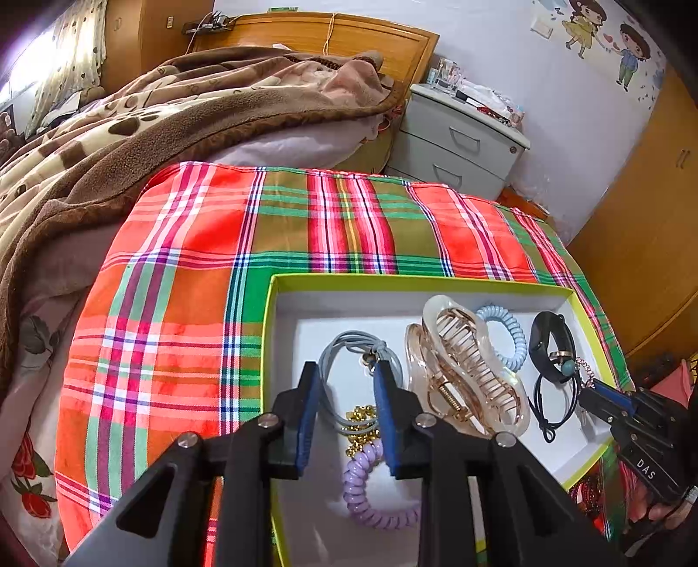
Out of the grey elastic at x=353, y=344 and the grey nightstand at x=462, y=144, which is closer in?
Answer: the grey elastic
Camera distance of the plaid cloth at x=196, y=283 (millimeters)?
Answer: 156 millimeters
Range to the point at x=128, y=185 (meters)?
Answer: 0.229 meters
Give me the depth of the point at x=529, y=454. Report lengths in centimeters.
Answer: 5.5 centimeters
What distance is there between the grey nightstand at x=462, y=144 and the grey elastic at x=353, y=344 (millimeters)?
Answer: 808 millimeters
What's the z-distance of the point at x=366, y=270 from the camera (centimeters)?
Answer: 19.2 centimeters
